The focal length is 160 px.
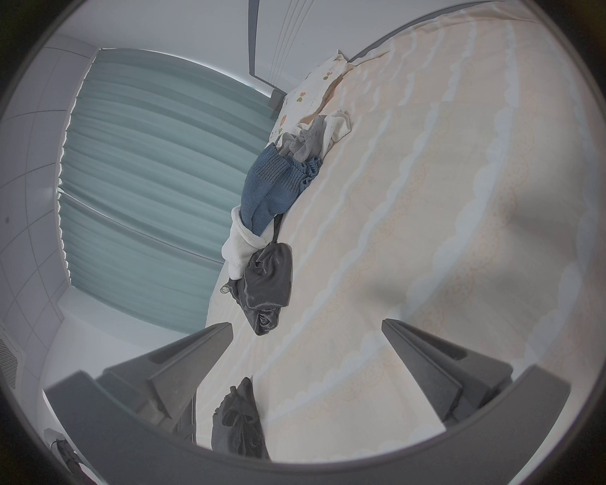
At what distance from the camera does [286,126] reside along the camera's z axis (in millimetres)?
503

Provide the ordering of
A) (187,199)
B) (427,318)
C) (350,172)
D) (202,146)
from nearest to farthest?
(427,318)
(350,172)
(202,146)
(187,199)

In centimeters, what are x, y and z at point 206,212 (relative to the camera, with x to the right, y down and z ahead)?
(-94.3, -29.5, 144.7)

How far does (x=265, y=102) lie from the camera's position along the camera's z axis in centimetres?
115.4

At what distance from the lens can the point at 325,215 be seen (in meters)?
0.233

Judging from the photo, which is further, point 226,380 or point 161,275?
point 161,275

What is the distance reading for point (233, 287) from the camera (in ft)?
1.213

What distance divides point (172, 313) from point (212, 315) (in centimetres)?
149.8

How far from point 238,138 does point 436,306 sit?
5.376 ft

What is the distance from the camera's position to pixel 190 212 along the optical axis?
4.561ft

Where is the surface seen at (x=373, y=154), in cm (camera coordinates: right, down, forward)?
(9.0, -11.1, 18.2)

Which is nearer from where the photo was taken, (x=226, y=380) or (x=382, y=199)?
(x=382, y=199)

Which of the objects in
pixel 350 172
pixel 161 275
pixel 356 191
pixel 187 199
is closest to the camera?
pixel 356 191

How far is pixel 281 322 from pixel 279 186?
0.855 ft

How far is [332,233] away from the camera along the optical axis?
204mm

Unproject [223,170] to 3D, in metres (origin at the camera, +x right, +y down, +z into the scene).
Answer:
(-0.715, -0.658, 1.325)

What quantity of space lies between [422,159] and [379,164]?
0.056 m

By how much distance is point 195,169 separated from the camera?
1.230 meters

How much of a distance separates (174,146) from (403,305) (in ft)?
5.802

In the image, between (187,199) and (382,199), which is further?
(187,199)

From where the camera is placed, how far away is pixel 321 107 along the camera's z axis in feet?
1.470

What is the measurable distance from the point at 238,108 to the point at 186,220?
1156mm

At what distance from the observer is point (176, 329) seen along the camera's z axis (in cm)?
196.3
